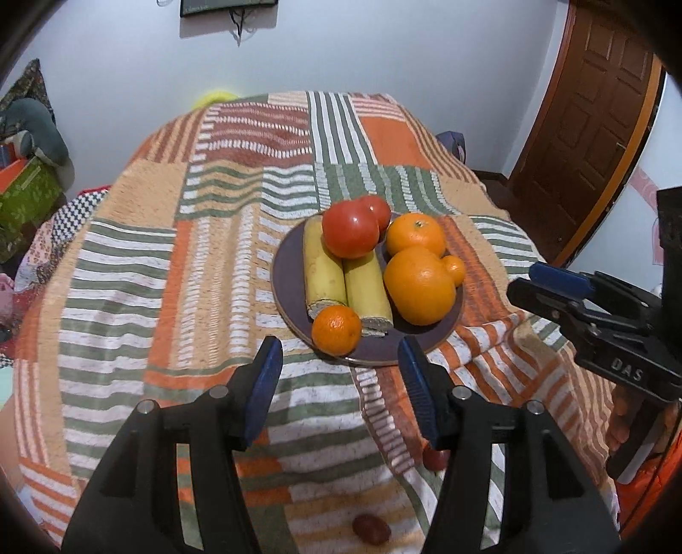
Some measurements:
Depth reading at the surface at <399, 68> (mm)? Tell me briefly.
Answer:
1010 mm or so.
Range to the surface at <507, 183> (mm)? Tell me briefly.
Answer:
Looks like 1815 mm.
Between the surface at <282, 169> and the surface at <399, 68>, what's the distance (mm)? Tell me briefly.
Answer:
Best guess: 1171 mm.
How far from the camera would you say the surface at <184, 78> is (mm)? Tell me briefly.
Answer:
About 735 mm from the camera.
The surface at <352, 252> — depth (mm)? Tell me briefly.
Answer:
218 mm or so.
